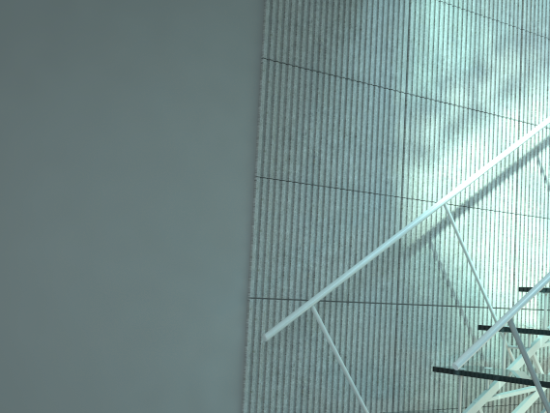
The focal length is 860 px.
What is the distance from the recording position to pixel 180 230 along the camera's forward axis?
8.95 ft

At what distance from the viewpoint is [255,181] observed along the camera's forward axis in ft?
9.46

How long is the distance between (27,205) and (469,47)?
6.28ft

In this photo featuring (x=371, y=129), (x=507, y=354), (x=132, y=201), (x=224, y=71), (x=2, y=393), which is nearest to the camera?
(x=2, y=393)

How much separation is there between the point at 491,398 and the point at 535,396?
26 centimetres

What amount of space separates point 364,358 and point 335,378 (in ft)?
0.48

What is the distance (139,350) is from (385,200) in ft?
3.59

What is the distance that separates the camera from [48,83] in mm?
2529

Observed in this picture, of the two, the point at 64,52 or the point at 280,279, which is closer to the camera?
the point at 64,52

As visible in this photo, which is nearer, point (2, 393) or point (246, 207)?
point (2, 393)

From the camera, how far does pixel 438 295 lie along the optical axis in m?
3.31

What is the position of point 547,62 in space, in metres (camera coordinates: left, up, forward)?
(-1.22, 0.65, 3.76)

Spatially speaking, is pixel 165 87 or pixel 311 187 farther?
pixel 311 187

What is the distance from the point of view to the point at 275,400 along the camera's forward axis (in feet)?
9.44

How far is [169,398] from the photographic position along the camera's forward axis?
8.78ft

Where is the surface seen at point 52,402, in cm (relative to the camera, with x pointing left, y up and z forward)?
(63, -56, 248)

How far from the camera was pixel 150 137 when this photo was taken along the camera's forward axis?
2.69 metres

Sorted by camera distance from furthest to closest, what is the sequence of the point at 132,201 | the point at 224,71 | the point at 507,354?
the point at 507,354
the point at 224,71
the point at 132,201

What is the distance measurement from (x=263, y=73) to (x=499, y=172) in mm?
1207

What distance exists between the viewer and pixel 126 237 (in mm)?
2631

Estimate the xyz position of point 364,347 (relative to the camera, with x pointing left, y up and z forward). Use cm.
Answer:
(-33, -51, 309)

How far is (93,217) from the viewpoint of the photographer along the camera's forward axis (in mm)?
2579

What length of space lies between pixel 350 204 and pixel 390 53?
618mm
